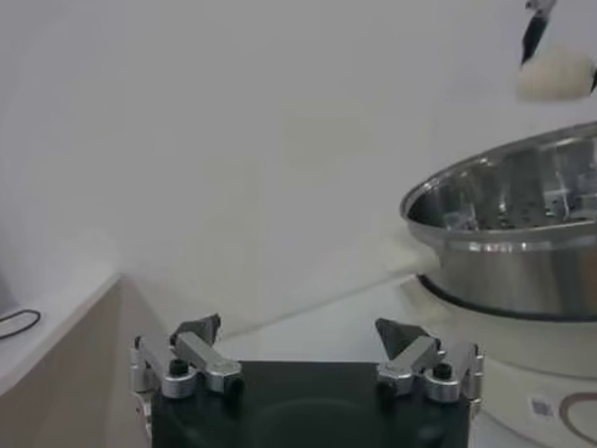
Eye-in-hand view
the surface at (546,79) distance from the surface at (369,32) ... 34 centimeters
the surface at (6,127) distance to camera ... 67 centimeters
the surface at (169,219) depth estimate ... 72 centimeters
